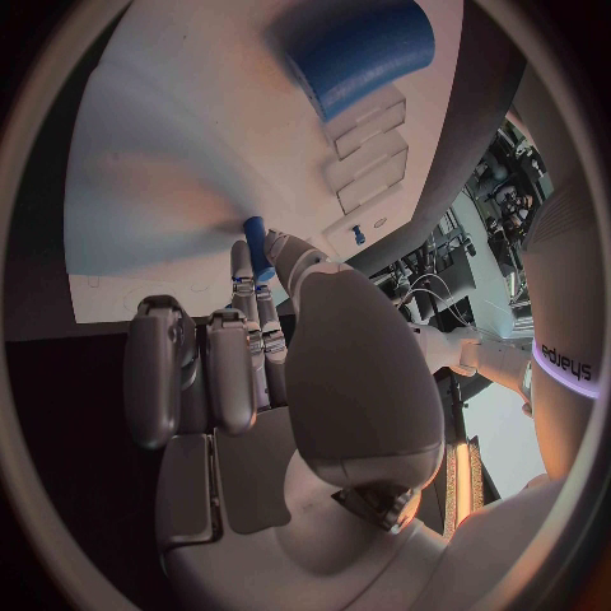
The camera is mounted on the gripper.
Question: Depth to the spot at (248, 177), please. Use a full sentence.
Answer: In camera coordinates, the spot at (248, 177) has a depth of 10.2 cm.

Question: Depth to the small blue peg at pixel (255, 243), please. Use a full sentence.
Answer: In camera coordinates, the small blue peg at pixel (255, 243) has a depth of 12.3 cm.

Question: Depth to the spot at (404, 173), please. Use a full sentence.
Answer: In camera coordinates, the spot at (404, 173) has a depth of 12.3 cm.

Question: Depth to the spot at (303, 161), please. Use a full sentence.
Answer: In camera coordinates, the spot at (303, 161) has a depth of 10.8 cm.

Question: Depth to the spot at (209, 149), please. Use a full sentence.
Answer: In camera coordinates, the spot at (209, 149) has a depth of 7.2 cm.

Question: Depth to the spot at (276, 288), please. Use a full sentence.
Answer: In camera coordinates, the spot at (276, 288) has a depth of 31.7 cm.

